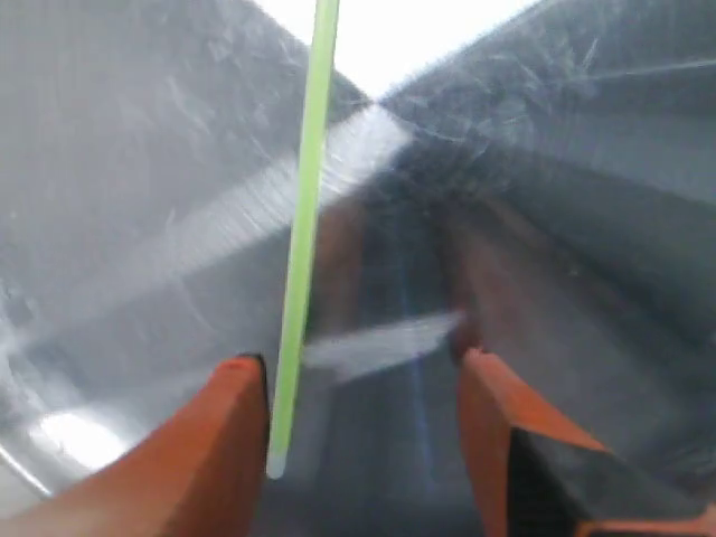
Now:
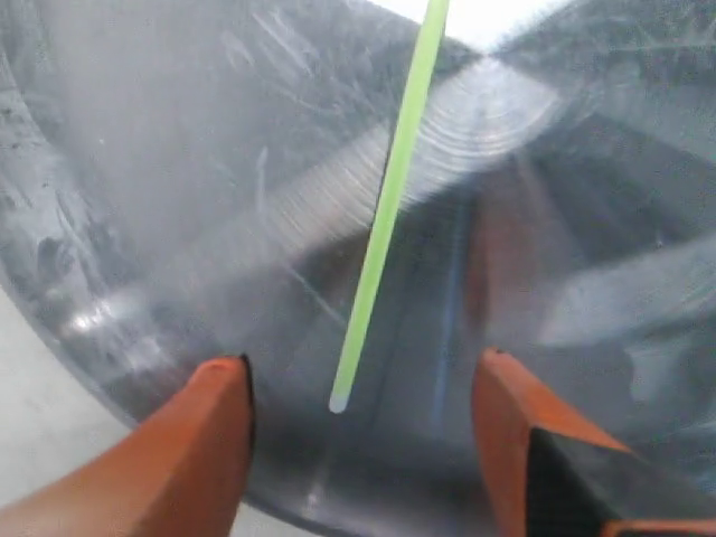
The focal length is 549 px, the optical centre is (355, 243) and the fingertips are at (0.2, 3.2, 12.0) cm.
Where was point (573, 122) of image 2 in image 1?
[467, 161]
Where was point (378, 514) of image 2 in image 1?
out of view
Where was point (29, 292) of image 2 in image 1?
out of view
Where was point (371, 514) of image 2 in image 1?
out of view
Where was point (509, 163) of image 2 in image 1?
[412, 205]
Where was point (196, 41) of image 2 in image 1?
[97, 112]
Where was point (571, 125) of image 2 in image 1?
[465, 164]
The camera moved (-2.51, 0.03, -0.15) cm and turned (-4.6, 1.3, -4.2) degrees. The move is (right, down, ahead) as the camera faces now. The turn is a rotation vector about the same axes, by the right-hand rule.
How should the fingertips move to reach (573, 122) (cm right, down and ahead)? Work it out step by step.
Same point in image 1: (467, 161)
Lens distortion: small
Without the rotation = (467, 161) rotated by (4.6, -1.3, 4.2) degrees = (463, 124)
Disparity in x = 463 - 573 = -110 px
Pixels from centre = 463 - 355 = 108 px
Depth = (focal length * move right - pixels from centre * move ahead) / disparity = (549 * (-2.51) - 108 * (-0.15)) / (-110) = (-1377.99 - (-16.2)) / (-110) = -1361.79 / (-110) = 12.4 cm
Right of the camera = (x - centre x) * depth / focal length = (573 - 355) * 12.4 / 549 = 4.9 cm
Down from the camera = (y - centre y) * depth / focal length = (122 - 243) * 12.4 / 549 = -2.7 cm
Offset = (right, down, depth) - fingertips = (4.9, -2.7, 12.4) - (0.2, 3.2, 12.0) = (4.7, -5.9, 0.4) cm
Between the fingers? no
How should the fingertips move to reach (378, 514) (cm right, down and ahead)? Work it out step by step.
Same point in image 1: out of view, so can't triangulate
Depth ~ 15.6 cm
Right of the camera = (x - centre x) * depth / focal length = (378 - 355) * 15.6 / 549 = 0.7 cm
Down from the camera = (y - centre y) * depth / focal length = (514 - 243) * 15.6 / 549 = 7.7 cm
Offset = (right, down, depth) - fingertips = (0.7, 7.7, 15.6) - (0.2, 3.2, 12.0) = (0.5, 4.5, 3.6) cm
Between the fingers? no
